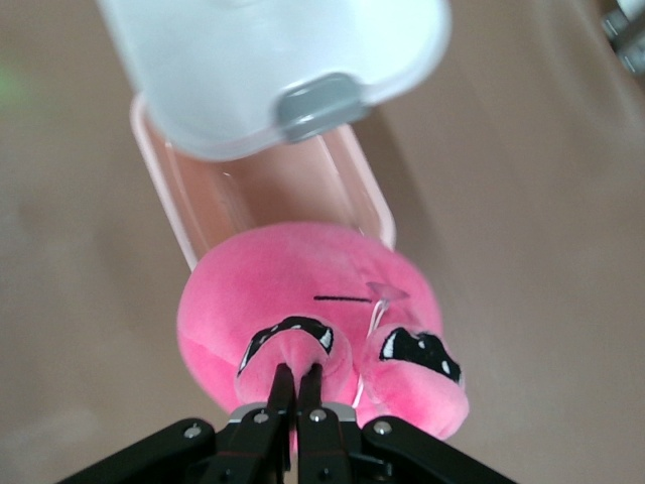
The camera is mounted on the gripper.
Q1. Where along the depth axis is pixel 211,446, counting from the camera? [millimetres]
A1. Somewhere near 111 mm.

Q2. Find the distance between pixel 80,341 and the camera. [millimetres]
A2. Roughly 623 mm.

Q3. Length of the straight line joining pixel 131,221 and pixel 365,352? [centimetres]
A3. My estimate is 55 cm.

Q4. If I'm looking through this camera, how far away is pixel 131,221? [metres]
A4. That's 0.62 m.

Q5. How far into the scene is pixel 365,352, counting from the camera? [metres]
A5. Maybe 0.18 m.

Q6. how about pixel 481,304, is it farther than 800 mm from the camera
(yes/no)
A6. No

